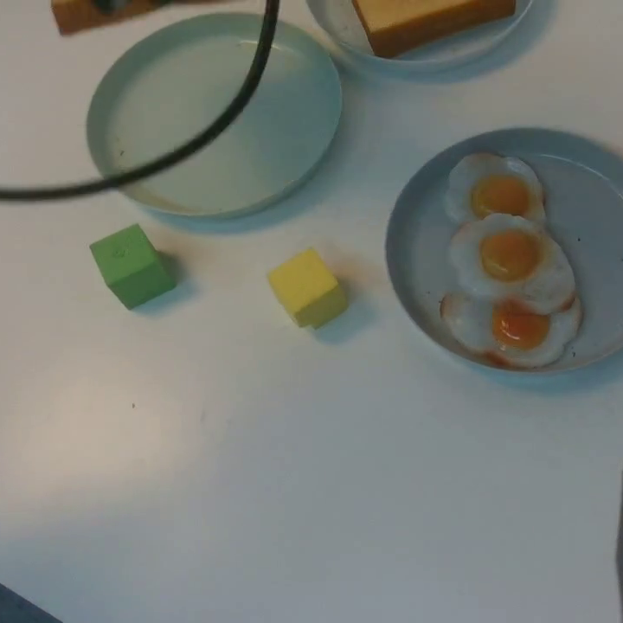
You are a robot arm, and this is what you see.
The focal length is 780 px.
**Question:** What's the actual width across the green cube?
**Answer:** around 3.7 cm

